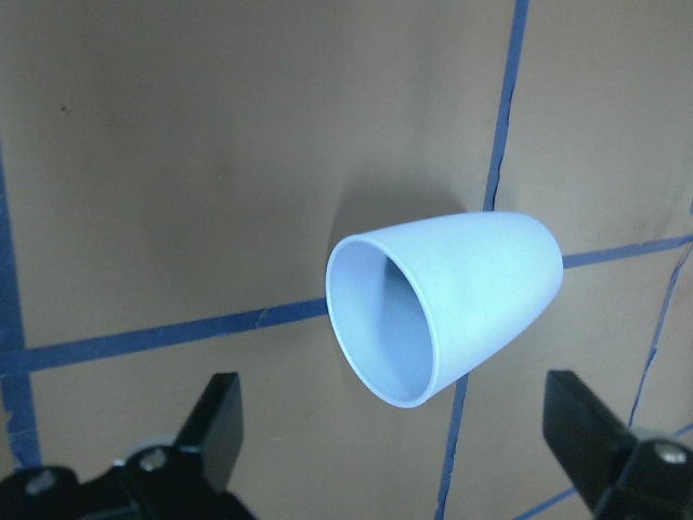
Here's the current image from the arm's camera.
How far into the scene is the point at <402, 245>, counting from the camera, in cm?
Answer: approx. 21.4 centimetres
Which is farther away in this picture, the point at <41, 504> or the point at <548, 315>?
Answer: the point at <548, 315>
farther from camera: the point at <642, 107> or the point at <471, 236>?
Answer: the point at <642, 107>
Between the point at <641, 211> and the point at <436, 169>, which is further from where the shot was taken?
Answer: the point at <641, 211>
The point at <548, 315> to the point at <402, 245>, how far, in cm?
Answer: approx. 19.9 centimetres
